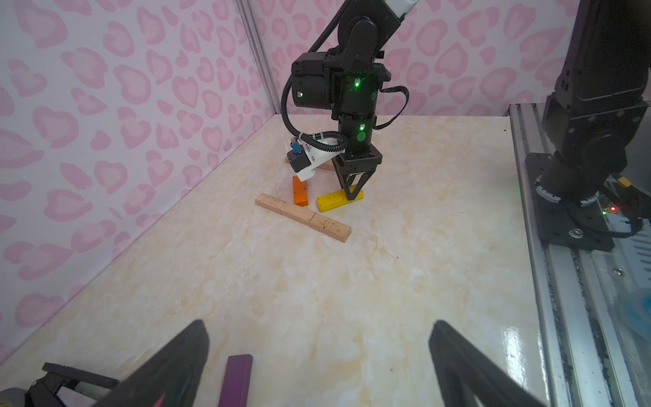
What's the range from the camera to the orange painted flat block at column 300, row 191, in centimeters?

49.1

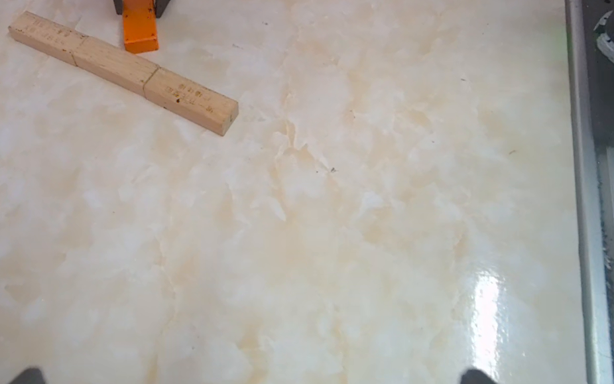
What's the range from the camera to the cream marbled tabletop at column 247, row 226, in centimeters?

30.9

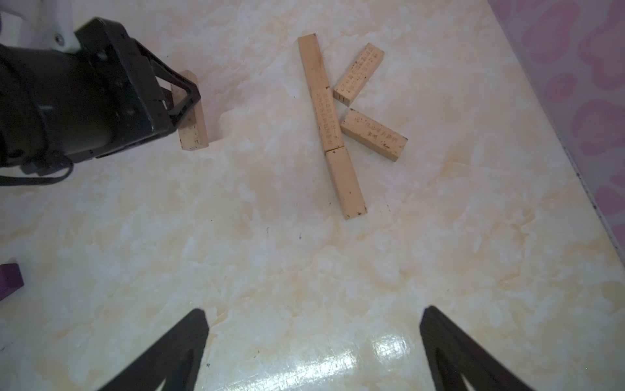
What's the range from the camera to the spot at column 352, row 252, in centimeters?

24.4

